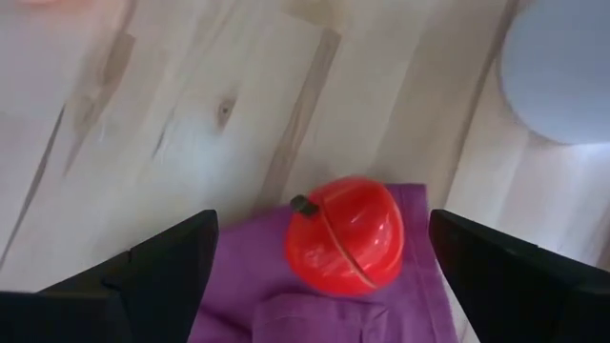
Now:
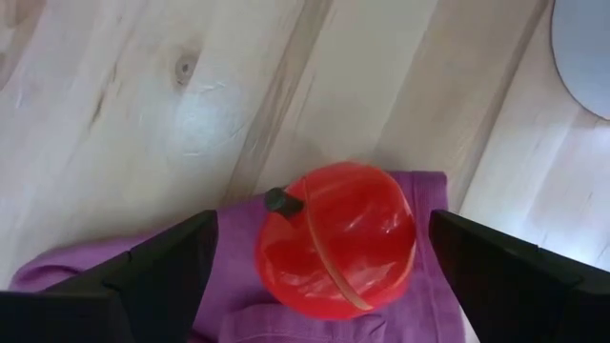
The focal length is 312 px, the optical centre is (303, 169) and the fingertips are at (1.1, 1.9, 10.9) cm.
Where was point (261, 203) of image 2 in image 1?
[288, 208]
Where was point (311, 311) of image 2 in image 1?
[327, 287]
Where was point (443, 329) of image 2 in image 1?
[435, 314]
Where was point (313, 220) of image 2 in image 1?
[327, 218]
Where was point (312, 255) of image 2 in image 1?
[326, 244]
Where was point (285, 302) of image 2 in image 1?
[307, 281]
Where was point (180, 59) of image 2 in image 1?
[221, 105]
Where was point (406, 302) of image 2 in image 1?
[403, 292]
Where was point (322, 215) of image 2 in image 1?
[334, 214]
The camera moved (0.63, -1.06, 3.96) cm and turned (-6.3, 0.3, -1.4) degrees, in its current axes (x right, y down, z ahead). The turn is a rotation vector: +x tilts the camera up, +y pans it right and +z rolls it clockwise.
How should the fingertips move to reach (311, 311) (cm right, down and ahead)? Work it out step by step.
Same point in image 1: (327, 287)
Lens distortion: small
Corrected for the turn = (327, 287) rotated by (6.3, -0.3, 1.4) degrees = (322, 250)
Parallax in y = 250 - 311 = -61 px
Pixels from centre = 250 - 169 = 81 px
Depth = (focal length * move down - pixels from centre * move ahead) / parallax = (312 * (-1.06) - 81 * 3.96) / (-61) = (-330.72 - 320.76) / (-61) = -651.48 / (-61) = 10.7 cm
Right of the camera = (x - centre x) * depth / focal length = (311 - 303) * 10.7 / 312 = 0.3 cm
Down from the camera = (y - centre y) * depth / focal length = (311 - 169) * 10.7 / 312 = 4.9 cm
From the fingertips = (right, down, depth) - fingertips = (0.3, 4.9, 10.7) - (1.1, 1.9, 10.9) = (-0.8, 3.0, -0.2) cm
Would closing now pinch that exact spot? no
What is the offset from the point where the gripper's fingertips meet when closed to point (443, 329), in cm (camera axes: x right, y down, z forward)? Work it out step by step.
Same point in image 1: (435, 314)
Lens distortion: small
Corrected for the turn = (435, 314) rotated by (6.3, -0.3, 1.4) degrees = (424, 277)
Parallax in y = 277 - 329 = -52 px
Pixels from centre = 277 - 169 = 108 px
Depth = (focal length * move down - pixels from centre * move ahead) / parallax = (312 * (-1.06) - 108 * 3.96) / (-52) = (-330.72 - 427.68) / (-52) = -758.4 / (-52) = 14.6 cm
Right of the camera: about 6.7 cm
Down from the camera: about 7.6 cm
From the fingertips = (right, down, depth) - fingertips = (6.7, 7.6, 14.6) - (1.1, 1.9, 10.9) = (5.6, 5.7, 3.7) cm
Would closing now pinch that exact spot? no
